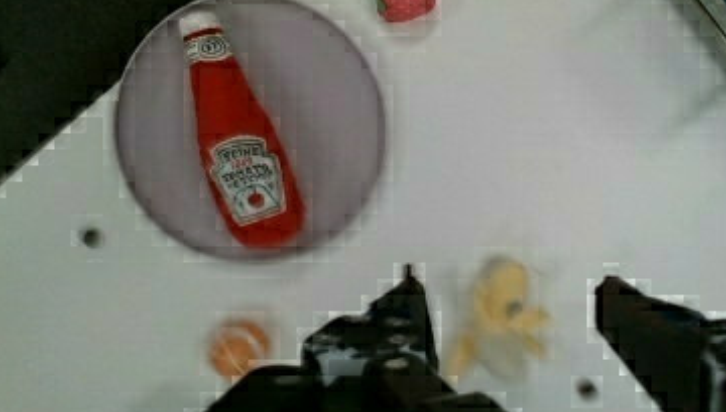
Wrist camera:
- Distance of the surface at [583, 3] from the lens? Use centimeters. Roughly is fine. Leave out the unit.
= 58
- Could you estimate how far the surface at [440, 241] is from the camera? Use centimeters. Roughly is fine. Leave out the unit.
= 58
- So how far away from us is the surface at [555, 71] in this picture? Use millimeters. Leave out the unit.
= 580
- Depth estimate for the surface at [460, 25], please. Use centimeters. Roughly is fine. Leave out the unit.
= 58
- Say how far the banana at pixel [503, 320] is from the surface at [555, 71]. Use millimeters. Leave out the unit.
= 240
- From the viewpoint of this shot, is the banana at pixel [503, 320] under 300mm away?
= No
